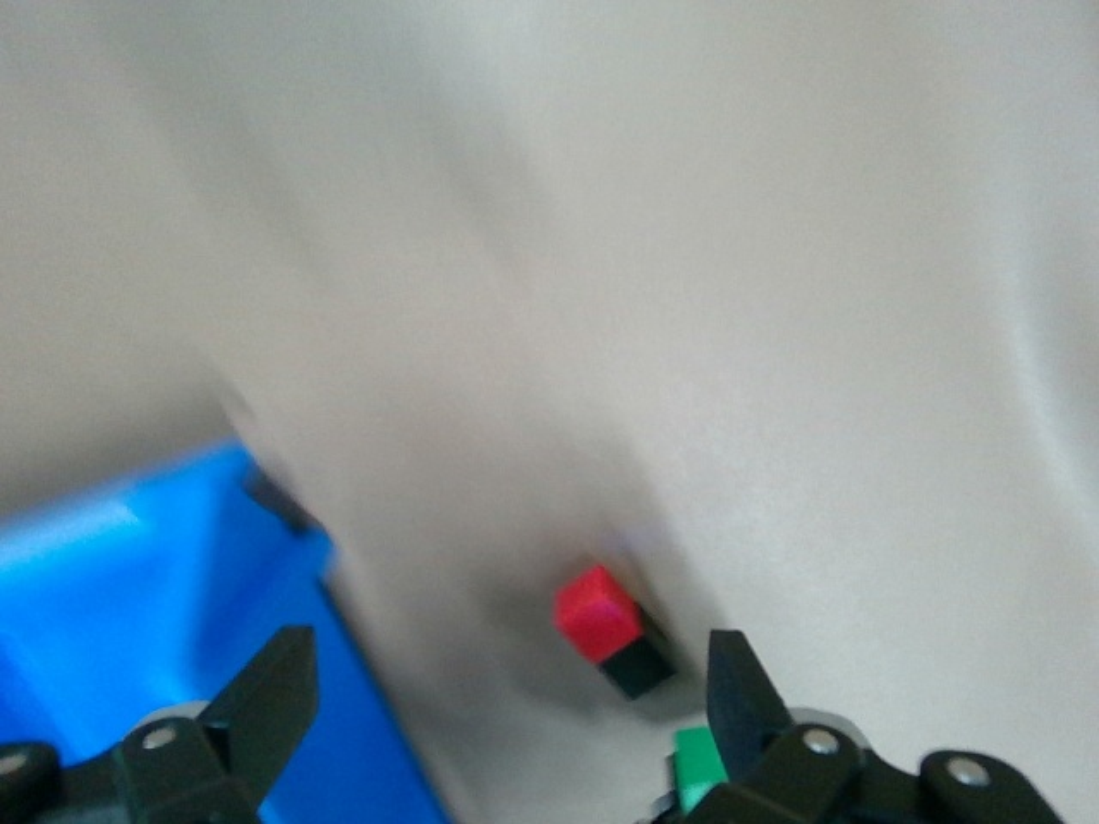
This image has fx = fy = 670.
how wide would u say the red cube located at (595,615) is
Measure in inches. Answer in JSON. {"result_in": 1.7}
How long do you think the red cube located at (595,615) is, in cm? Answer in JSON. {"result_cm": 7.7}
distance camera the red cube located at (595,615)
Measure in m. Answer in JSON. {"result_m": 0.356}
